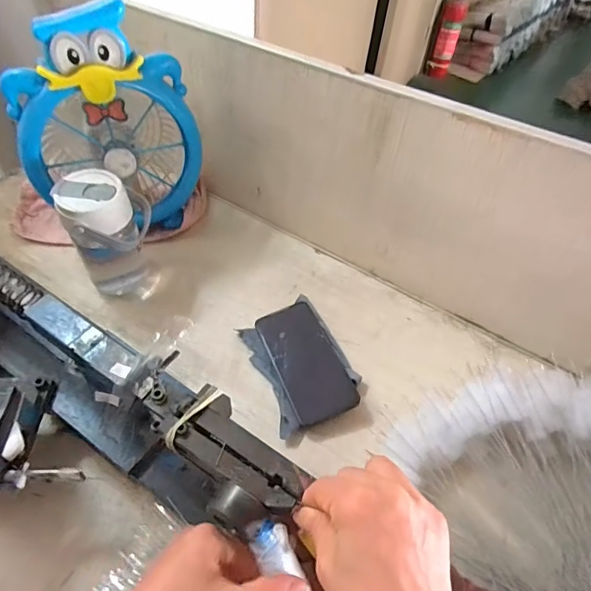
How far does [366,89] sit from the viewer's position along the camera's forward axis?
49.8 cm

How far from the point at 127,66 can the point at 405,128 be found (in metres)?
0.336

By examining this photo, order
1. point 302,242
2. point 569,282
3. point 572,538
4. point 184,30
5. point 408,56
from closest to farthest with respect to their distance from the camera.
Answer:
point 572,538, point 569,282, point 184,30, point 302,242, point 408,56

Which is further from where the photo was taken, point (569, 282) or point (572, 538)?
point (569, 282)

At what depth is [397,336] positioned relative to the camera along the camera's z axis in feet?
1.978

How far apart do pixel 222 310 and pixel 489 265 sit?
35.7 cm

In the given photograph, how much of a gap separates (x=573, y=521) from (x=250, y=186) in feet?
1.942

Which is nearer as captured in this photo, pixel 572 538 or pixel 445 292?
pixel 572 538

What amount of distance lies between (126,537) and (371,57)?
222.5 cm

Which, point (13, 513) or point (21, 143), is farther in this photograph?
point (21, 143)

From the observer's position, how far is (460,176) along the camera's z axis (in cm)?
50.4

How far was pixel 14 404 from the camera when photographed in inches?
15.40

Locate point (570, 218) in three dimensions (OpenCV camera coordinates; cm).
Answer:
(28.9, -8.0, 46.1)

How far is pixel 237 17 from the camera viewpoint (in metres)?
1.399

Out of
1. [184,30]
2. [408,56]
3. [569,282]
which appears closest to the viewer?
[569,282]

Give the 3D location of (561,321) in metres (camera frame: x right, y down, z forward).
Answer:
(0.330, 0.033, 0.546)

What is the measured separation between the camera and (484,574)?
16.37 inches

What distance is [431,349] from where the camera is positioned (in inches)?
23.24

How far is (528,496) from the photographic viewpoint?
17.97 inches

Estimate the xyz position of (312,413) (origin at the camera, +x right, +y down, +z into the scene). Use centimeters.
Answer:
(2.0, 13.6, 50.6)

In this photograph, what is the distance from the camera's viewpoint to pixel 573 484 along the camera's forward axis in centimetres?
45.7

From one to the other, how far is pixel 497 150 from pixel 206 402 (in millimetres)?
384

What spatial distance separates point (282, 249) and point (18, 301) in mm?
384
